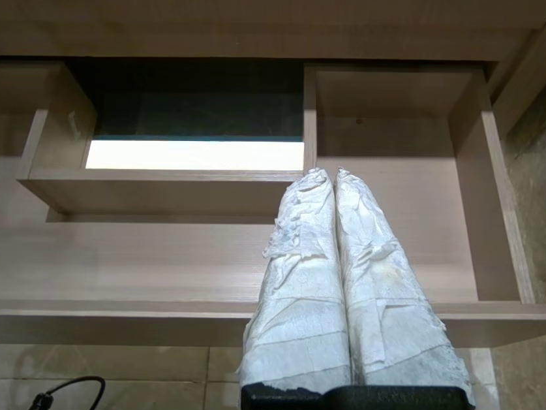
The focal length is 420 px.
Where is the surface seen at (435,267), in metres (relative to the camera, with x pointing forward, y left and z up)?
(0.654, -0.255, -0.098)

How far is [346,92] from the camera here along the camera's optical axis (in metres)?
0.718

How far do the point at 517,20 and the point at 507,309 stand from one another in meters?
0.372

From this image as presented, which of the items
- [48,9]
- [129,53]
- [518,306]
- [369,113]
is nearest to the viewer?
[518,306]

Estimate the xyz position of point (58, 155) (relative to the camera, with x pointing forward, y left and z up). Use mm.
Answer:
(692, 341, 78)

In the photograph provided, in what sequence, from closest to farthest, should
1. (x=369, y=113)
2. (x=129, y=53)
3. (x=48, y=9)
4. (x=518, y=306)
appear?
(x=518, y=306) < (x=48, y=9) < (x=129, y=53) < (x=369, y=113)

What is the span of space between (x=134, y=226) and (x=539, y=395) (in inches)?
28.46

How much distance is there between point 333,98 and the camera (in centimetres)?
73.5

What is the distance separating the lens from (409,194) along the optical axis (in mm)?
711

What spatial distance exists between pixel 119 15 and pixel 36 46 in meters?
0.155

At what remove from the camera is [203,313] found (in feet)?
1.419

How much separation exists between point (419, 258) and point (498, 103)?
0.287 metres

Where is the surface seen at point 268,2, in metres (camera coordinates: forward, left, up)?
(0.530, 0.006, 0.252)

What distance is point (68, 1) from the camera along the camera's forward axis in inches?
21.37

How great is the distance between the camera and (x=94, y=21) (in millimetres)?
571

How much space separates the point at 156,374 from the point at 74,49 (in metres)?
0.610

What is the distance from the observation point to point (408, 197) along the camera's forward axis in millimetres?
708

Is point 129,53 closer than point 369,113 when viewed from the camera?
Yes

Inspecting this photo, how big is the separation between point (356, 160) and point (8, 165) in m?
0.611

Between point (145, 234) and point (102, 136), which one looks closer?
point (145, 234)

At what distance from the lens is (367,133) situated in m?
0.769

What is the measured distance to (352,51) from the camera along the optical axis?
0.606 meters

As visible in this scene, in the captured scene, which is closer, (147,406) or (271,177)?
(271,177)
